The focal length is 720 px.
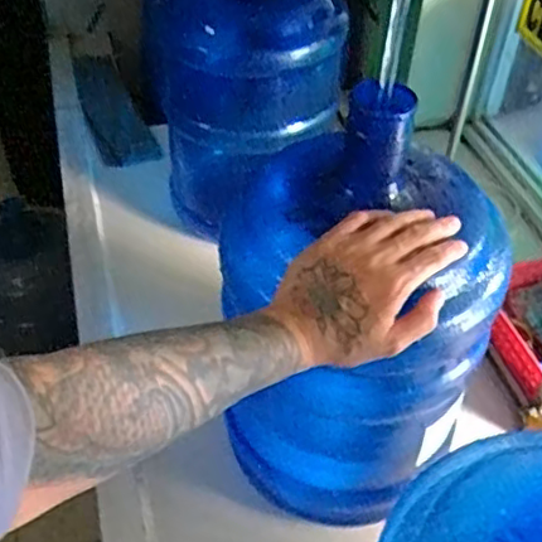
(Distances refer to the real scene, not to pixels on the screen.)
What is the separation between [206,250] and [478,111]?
580mm

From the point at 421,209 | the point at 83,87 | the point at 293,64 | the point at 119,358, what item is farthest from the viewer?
the point at 83,87

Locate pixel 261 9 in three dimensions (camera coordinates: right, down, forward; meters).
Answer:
(-0.012, -0.338, 0.907)

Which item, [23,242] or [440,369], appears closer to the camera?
[440,369]

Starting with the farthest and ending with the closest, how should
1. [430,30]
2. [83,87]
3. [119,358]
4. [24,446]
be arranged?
[83,87]
[430,30]
[119,358]
[24,446]

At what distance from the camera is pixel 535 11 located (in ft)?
3.63

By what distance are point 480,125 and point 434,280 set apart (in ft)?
2.65

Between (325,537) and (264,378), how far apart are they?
388 millimetres

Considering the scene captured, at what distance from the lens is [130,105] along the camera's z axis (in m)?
1.30

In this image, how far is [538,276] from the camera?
103.0cm

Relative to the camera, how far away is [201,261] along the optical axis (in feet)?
3.50

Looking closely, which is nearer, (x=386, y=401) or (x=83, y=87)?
(x=386, y=401)

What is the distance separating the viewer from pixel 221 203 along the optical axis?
101.1 cm

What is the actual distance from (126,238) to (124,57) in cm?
46.8

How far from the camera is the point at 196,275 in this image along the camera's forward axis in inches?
42.00

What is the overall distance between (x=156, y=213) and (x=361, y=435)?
55.2 centimetres

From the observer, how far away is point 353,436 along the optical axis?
682mm

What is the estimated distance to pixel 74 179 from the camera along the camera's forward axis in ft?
3.76

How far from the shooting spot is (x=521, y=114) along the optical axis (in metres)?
1.41

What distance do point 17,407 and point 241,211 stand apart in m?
0.70

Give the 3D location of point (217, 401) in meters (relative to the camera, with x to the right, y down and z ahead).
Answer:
(-0.033, 0.078, 0.445)

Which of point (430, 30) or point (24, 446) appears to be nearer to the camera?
point (24, 446)

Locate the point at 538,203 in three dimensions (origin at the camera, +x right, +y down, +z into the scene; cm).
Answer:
(42.5, -10.9, 115.9)
